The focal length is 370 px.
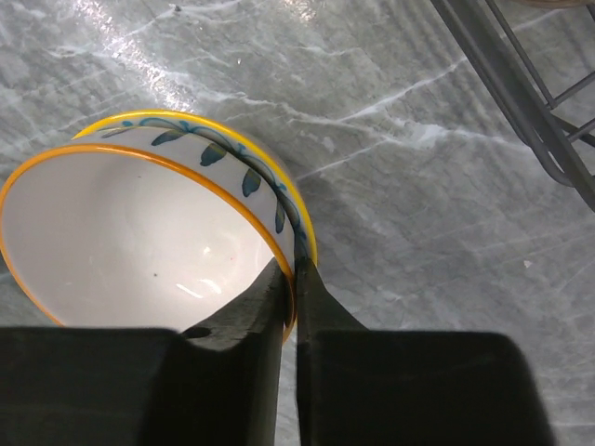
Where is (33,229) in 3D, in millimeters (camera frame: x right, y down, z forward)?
(-103, 3, 138)

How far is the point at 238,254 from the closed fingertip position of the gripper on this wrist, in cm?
3.7

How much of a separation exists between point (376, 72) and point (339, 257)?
0.110 m

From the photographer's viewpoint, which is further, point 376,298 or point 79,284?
point 376,298

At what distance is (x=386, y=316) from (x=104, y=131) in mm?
197

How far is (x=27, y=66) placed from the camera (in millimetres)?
209

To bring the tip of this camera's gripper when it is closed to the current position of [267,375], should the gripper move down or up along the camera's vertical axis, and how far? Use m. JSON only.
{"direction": "down", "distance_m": 0.017}

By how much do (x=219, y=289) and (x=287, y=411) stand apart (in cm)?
15.8

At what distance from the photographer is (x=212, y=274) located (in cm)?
18.0

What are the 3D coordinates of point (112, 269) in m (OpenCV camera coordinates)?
(-0.088, 0.022, 0.167)

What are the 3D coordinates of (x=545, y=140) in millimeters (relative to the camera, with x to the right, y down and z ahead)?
(61, -20, 91)

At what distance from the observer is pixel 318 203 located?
221mm

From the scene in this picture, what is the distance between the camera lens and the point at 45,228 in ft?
0.464

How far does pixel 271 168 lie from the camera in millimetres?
135

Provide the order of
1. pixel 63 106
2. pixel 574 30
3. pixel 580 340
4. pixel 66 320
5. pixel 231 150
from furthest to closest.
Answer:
pixel 580 340
pixel 63 106
pixel 574 30
pixel 66 320
pixel 231 150

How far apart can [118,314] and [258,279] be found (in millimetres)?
90

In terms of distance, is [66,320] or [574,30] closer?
[66,320]

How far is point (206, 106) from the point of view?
207 mm

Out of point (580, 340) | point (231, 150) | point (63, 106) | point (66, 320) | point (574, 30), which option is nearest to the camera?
point (231, 150)

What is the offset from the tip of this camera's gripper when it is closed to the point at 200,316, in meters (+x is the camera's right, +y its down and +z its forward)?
(-0.046, 0.028, 0.030)

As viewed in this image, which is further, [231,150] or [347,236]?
[347,236]

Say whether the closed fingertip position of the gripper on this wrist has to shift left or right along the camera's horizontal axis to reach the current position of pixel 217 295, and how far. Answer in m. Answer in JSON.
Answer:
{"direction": "left", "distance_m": 0.038}

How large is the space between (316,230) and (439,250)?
7.6cm

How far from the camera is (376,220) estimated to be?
8.70 inches

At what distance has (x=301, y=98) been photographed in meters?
0.200

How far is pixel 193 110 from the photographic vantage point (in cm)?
20.8

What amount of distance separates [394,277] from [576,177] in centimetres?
15.0
